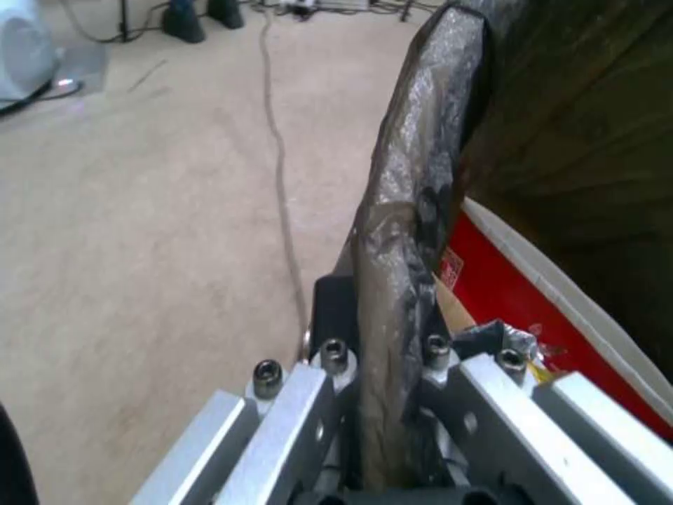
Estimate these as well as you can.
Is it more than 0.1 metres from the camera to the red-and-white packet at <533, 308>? yes
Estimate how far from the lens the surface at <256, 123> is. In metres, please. 1.026 metres
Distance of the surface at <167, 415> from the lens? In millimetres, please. 544 millimetres
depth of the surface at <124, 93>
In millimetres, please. 1098 millimetres
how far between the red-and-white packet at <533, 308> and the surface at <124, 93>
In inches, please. 49.8 inches
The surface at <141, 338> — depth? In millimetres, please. 617 millimetres
